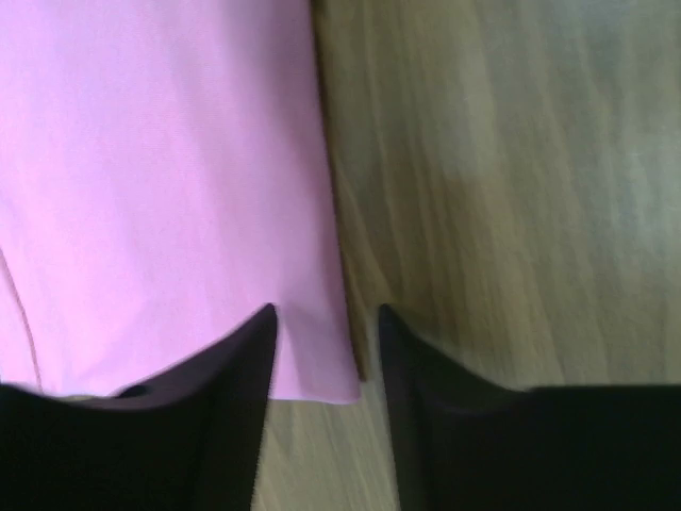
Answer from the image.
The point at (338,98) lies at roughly 13.8 cm from the camera.
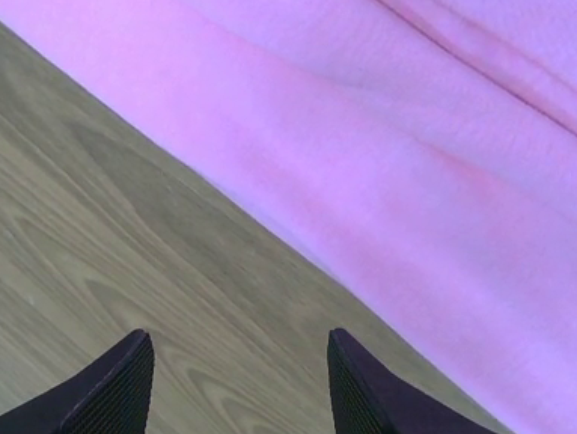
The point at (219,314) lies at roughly 25.5 cm from the camera.
